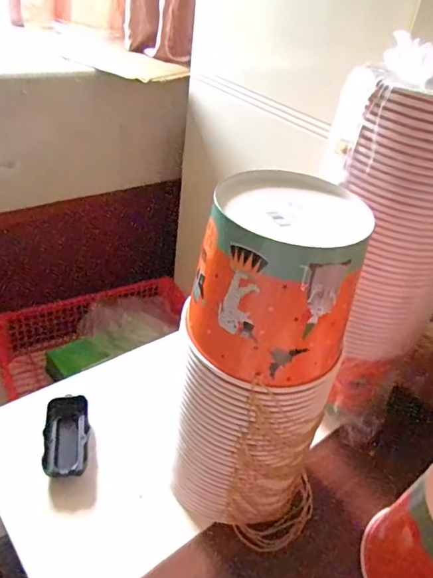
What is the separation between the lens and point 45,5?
56.83 inches

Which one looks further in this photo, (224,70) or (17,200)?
(17,200)

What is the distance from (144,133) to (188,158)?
197 millimetres

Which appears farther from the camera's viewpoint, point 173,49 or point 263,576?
point 173,49

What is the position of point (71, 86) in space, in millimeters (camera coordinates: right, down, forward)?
(-324, -453, 1027)

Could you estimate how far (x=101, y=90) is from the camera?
106.7 cm

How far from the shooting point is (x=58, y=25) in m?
1.497

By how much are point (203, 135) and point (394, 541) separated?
84.0 cm

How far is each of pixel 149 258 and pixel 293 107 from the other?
1.986 ft

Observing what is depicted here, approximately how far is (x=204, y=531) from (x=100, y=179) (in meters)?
0.970

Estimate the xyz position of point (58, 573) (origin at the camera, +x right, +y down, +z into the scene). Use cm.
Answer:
(-16.2, 29.1, 47.1)

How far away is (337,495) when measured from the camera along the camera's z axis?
57.8 cm

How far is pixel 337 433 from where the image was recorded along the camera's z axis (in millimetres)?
652

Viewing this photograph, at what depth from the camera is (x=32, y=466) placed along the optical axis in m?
0.543

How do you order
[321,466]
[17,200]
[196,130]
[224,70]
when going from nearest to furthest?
[321,466] → [224,70] → [196,130] → [17,200]

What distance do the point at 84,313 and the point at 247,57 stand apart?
0.737 metres

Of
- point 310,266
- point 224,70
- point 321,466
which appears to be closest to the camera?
point 310,266

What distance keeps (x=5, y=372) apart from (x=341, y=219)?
3.283 ft

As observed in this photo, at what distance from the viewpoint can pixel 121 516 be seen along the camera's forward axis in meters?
0.527

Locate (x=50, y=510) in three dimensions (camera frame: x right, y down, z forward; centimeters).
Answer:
(-18.6, 24.8, 51.5)

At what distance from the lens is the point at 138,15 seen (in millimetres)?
1167

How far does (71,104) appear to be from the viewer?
1.060 m

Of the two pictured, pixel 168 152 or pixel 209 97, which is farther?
pixel 168 152
